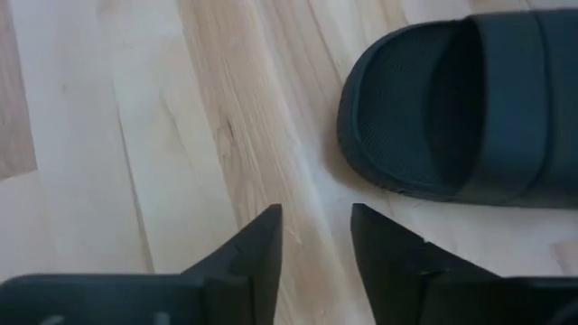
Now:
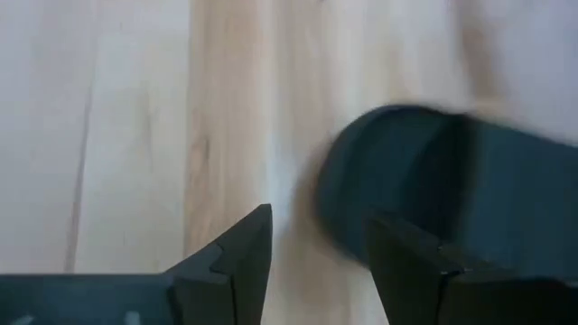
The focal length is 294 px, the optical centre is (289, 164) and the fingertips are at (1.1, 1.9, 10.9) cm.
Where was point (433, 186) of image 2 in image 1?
[456, 101]
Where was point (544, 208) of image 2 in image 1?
out of view
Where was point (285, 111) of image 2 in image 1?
[291, 73]
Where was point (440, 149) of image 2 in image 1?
[453, 61]
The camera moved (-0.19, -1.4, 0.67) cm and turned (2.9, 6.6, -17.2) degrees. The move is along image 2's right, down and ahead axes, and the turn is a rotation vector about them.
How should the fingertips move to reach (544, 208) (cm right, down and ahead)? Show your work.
In image 1: out of view, so can't triangulate
Depth ≈ 16.4 cm
Right of the camera ≈ 14.4 cm
Down from the camera ≈ 2.5 cm
Offset = (right, down, depth) - fingertips = (14.4, 2.5, 16.4) - (1.1, 1.9, 10.9) = (13.3, 0.6, 5.5) cm
Would closing now pinch that exact spot? no
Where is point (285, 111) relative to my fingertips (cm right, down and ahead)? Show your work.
In image 1: (291, 73)
Lens distortion: small
Corrected for the turn = (291, 73) rotated by (-2.9, -6.6, 17.2) degrees = (282, 88)
Disparity in y = 88 - 111 = -23 px
Pixels from centre = 88 - 164 = -76 px
Depth = (focal length · move down - pixels from centre · move ahead) / disparity = (294 · (-1.4) - (-76) · 0.67) / (-23) = (-411.6 - (-50.92)) / (-23) = -360.68 / (-23) = 15.7 cm
Right of the camera = (x - centre x) · depth / focal length = (285 - 289) · 15.7 / 294 = -0.2 cm
Down from the camera = (y - centre y) · depth / focal length = (111 - 164) · 15.7 / 294 = -2.8 cm
Offset = (right, down, depth) - fingertips = (-0.2, -2.8, 15.7) - (1.1, 1.9, 10.9) = (-1.3, -4.7, 4.8) cm
Would closing now pinch that exact spot? no
